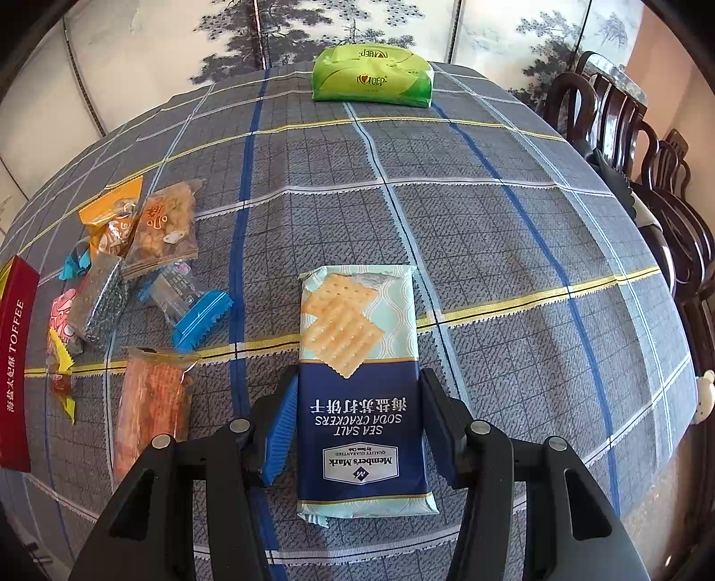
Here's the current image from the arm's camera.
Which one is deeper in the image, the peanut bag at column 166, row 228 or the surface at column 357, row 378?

The peanut bag at column 166, row 228.

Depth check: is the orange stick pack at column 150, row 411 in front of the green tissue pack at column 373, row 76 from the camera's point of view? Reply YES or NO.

YES.

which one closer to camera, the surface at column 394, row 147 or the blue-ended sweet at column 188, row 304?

The blue-ended sweet at column 188, row 304.

